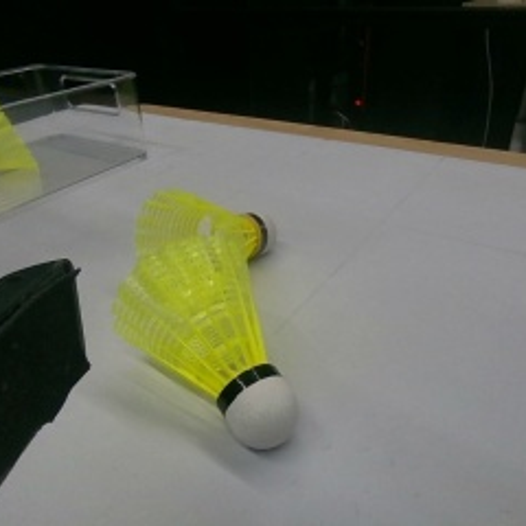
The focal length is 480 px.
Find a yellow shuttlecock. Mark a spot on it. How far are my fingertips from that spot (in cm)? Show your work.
Where the fingertips would meet: pixel (313, 290), depth ≈ 11.2 cm
Yellow shuttlecock: pixel (187, 321), depth ≈ 18.2 cm
Forward = object depth - fingertip depth = 18.2 - 11.2 = 7.0 cm
Right of the fingertips ≈ -4.2 cm
Down from the fingertips ≈ 1.6 cm
Distance = sqrt(forward^2 + right^2 + down^2) = sqrt(7.0^2 + (-4.2)^2 + 1.6^2) = 8.3 cm
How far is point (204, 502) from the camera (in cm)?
16.1
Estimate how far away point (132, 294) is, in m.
0.19
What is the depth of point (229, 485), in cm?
16.5
